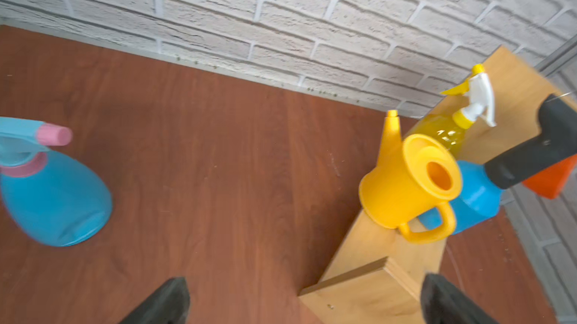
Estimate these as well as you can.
lateral offset of the yellow watering can from the gripper fingers? Give it in mm. Use signs: + is right.
138

How much does the wrist need to advance for the fingertips to be even with the blue pressure sprayer at x=56, y=195? Give it in mm.
141

Quick sanity check: is the translucent yellow spray bottle closer than 200 mm to the end effector tips? Reply YES or NO.
NO

Tell me which way, left or right, the TCP should go for the blue pressure sprayer at x=56, y=195.
left

How much more must the gripper move forward for its fingers to be level with the yellow watering can? Give it in mm.
205

